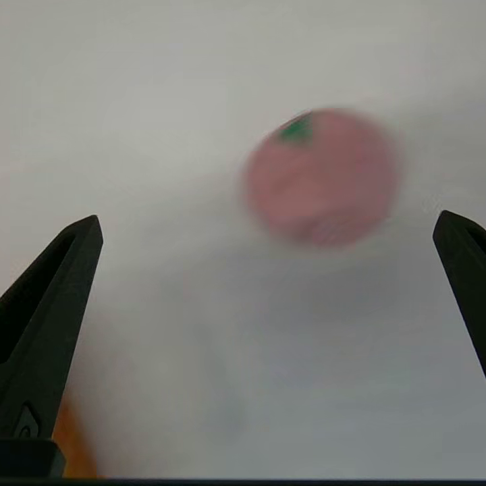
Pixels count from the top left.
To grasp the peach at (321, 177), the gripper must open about 8.7 centimeters.
